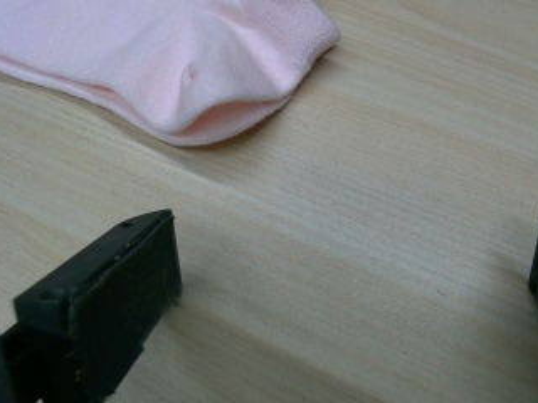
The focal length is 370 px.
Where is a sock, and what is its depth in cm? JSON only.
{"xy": [175, 57], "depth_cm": 12.7}
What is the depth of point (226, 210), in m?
0.11
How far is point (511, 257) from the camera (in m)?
0.10
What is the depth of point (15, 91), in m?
0.13
